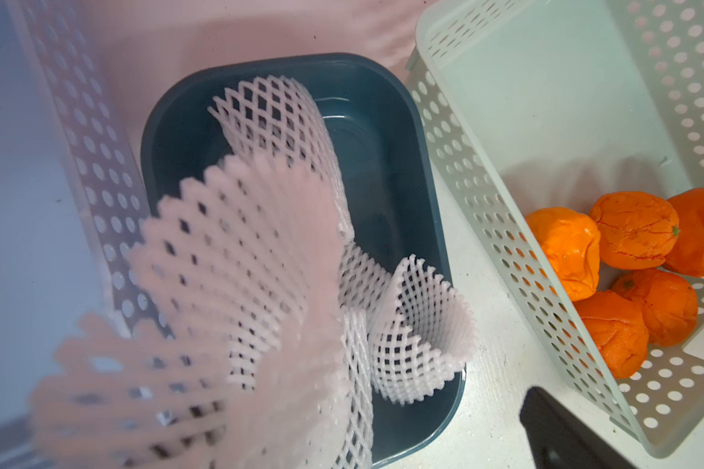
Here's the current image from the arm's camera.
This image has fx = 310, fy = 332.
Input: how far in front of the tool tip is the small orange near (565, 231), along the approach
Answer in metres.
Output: Approx. 0.145 m.
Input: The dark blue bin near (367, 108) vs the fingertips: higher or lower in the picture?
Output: Higher.
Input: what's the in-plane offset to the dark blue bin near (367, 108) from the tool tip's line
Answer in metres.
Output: Left 0.005 m, then up 0.063 m.
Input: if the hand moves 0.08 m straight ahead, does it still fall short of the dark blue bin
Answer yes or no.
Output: Yes.
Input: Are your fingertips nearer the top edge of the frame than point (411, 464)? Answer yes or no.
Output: Yes.
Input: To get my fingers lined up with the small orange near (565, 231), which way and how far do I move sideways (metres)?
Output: Right 0.144 m.
